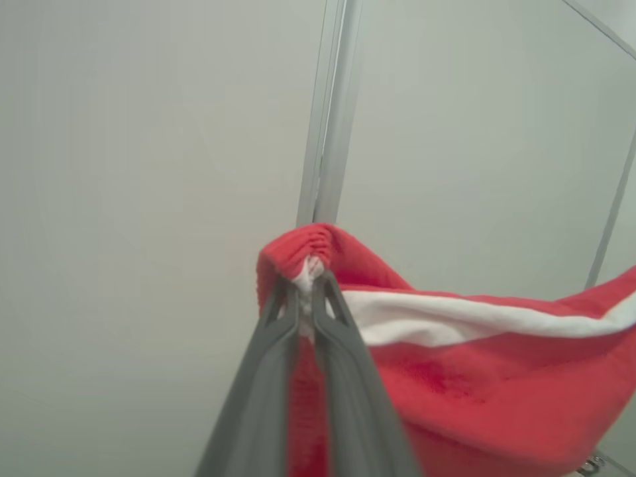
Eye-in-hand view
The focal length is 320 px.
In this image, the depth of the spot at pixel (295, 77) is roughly 47.1 cm.
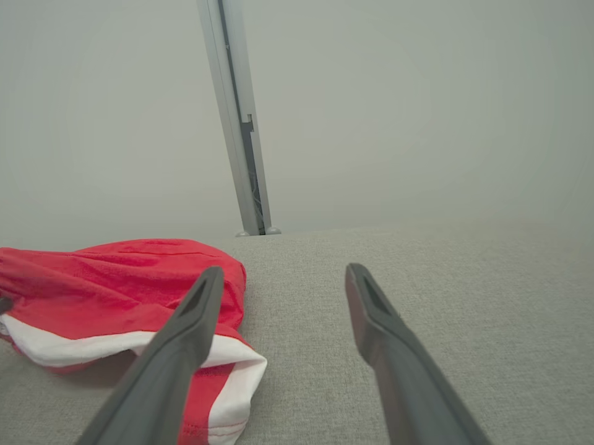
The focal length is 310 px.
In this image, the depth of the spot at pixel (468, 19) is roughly 57.2 cm.
